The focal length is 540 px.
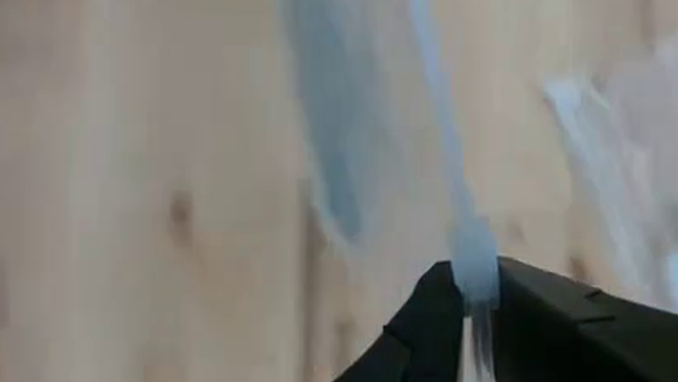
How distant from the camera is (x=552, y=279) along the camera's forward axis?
3.33 inches

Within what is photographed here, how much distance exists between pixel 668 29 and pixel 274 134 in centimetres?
20.8

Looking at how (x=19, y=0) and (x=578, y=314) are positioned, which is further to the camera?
(x=19, y=0)

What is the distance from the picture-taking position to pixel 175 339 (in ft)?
0.774

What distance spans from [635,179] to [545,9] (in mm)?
97

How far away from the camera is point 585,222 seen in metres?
0.254

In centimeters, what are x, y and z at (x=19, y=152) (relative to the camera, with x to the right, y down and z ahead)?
(-12.4, -1.5, 23.2)

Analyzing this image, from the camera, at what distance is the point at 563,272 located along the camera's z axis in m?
0.252

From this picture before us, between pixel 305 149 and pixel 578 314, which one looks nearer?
pixel 578 314

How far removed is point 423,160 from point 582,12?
11.1 cm

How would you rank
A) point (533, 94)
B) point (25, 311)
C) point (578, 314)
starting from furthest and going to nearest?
point (533, 94), point (25, 311), point (578, 314)

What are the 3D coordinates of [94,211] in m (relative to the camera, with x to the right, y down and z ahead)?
(-0.097, 0.008, 0.234)

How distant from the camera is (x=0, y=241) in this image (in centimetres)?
23.0

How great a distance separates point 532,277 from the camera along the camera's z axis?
0.087 meters

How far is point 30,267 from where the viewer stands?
0.759 feet

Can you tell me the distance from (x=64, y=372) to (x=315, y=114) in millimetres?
145

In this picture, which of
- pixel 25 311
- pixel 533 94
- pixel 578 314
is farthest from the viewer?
pixel 533 94

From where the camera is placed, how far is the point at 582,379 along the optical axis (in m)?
0.059

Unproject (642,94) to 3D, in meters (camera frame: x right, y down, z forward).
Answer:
(0.155, -0.050, 0.257)

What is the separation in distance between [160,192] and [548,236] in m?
0.177

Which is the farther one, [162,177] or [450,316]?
[162,177]

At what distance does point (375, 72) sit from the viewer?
0.804 ft

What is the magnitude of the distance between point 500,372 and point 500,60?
0.197 m
